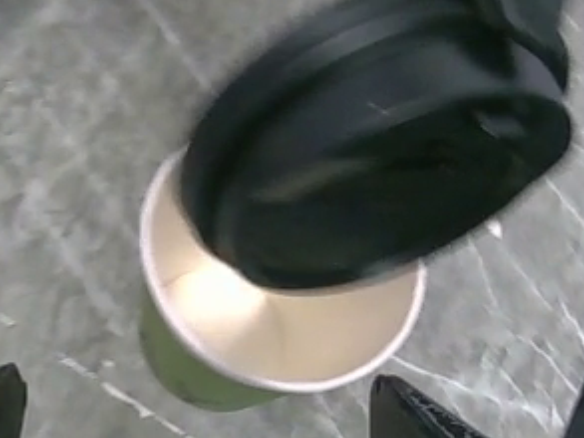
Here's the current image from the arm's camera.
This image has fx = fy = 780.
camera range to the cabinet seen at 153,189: not in view
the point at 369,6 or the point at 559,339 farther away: the point at 559,339
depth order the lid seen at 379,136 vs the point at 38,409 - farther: the point at 38,409
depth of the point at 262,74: 144 millimetres
